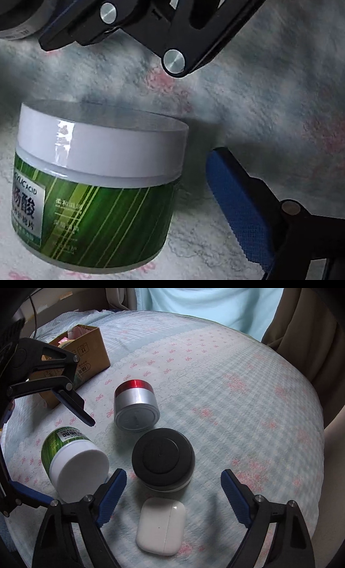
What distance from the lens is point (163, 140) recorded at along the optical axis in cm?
8.9

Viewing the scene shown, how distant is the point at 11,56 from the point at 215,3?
106 mm

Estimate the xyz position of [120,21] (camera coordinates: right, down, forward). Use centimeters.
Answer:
(-1.6, -3.8, 8.4)

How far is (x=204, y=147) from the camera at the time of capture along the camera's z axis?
14.4cm

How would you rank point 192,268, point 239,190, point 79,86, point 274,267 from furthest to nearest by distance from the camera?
point 192,268 → point 79,86 → point 239,190 → point 274,267

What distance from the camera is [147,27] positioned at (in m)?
0.09

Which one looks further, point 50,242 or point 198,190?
point 198,190

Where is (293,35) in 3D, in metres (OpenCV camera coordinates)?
(0.070, -0.052, 0.141)

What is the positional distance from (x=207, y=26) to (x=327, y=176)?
0.13 m

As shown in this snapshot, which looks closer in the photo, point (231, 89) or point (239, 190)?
point (239, 190)

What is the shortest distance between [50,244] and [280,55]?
137 millimetres

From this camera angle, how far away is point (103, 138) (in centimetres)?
7.9

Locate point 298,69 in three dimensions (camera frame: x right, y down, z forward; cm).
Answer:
(7.2, -3.4, 14.4)

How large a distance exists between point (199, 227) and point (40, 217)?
9.0 cm

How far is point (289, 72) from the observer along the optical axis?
0.471 ft

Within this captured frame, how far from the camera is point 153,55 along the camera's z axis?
0.14 m

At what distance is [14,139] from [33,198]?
61 millimetres

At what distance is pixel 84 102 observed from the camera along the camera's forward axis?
0.13 metres

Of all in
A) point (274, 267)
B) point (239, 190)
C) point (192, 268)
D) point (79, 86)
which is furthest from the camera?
point (192, 268)

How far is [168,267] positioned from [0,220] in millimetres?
98

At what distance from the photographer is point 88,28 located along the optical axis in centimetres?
9.4

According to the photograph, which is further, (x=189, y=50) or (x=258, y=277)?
(x=258, y=277)

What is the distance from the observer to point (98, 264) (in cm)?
8.8
